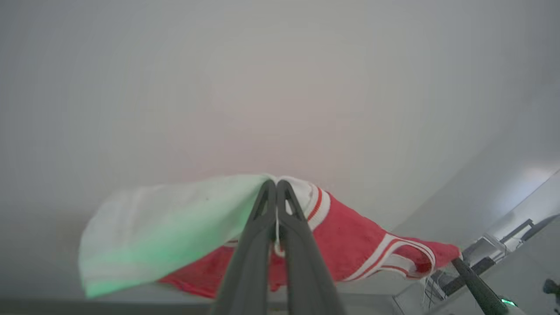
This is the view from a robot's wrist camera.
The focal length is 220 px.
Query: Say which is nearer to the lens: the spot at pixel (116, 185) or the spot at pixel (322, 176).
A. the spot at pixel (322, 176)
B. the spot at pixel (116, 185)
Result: B
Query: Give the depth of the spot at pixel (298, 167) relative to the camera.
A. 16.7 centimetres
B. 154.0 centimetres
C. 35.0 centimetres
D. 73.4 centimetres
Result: C
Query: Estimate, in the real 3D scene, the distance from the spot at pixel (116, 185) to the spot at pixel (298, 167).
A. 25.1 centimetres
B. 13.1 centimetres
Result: A
